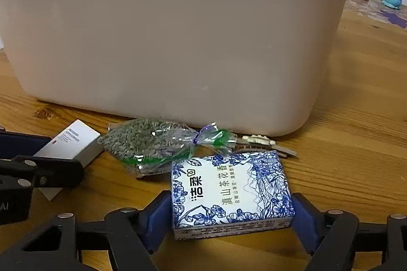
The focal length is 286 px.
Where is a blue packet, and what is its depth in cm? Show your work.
Position in the image: (231, 193)
Edge pixels: (172, 199), (288, 188)
Span in pixels = sqrt((288 - 172)^2 + (199 - 188)^2) = 117 px
Actual span ≈ 5.6 cm
Depth = focal length * actual span / span in pixels = 286 * 5.6 / 117 = 13.7 cm
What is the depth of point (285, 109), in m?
0.178
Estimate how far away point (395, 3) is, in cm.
48.4
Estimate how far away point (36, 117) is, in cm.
21.9
